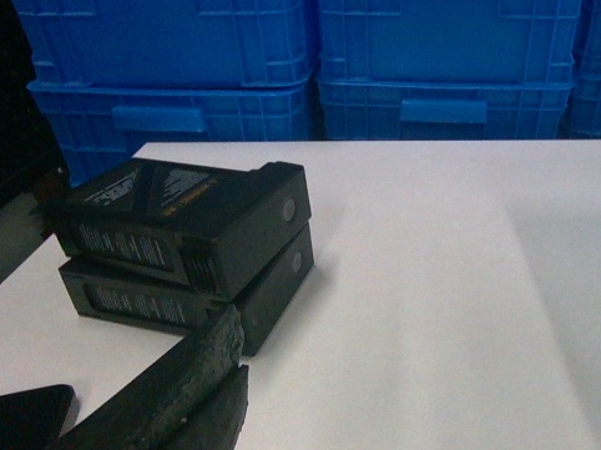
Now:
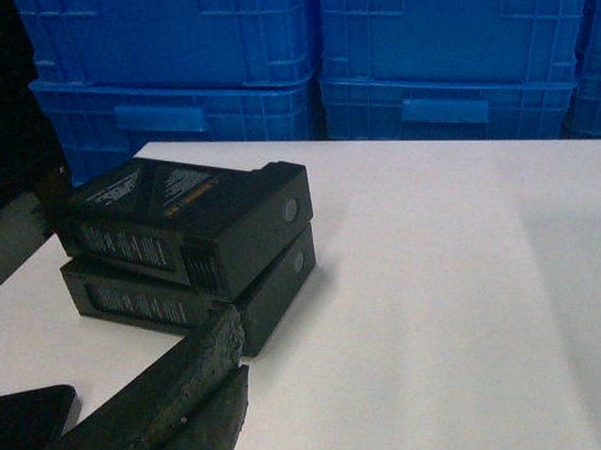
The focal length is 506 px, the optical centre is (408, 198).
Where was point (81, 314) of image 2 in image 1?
[80, 314]
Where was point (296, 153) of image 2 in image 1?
[294, 154]
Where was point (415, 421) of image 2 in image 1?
[413, 420]
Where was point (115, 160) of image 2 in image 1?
[113, 160]
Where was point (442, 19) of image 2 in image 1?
[439, 19]
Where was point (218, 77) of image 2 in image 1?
[217, 78]
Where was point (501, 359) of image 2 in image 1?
[499, 358]
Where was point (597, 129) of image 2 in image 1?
[595, 129]
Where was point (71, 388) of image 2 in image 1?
[70, 388]
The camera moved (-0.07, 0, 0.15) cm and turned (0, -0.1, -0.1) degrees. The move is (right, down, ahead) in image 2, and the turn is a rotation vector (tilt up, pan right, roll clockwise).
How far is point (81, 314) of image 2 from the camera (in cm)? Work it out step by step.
Same point in image 1: (80, 314)
Lens distortion: small
With the camera's turn undone = (80, 314) rotated by (0, 0.1, 0.1) degrees = (81, 313)
Shift in y = 313 - 314 = -1 px, too small to triangulate
Estimated depth ≈ 32.4 cm
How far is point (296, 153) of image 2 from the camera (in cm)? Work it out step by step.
Same point in image 1: (294, 154)
Lens distortion: small
With the camera's turn undone = (294, 154) rotated by (0, 0.1, 0.1) degrees = (295, 154)
Shift in x = 295 - 296 = -1 px, too small to triangulate
Estimated depth ≈ 53.8 cm
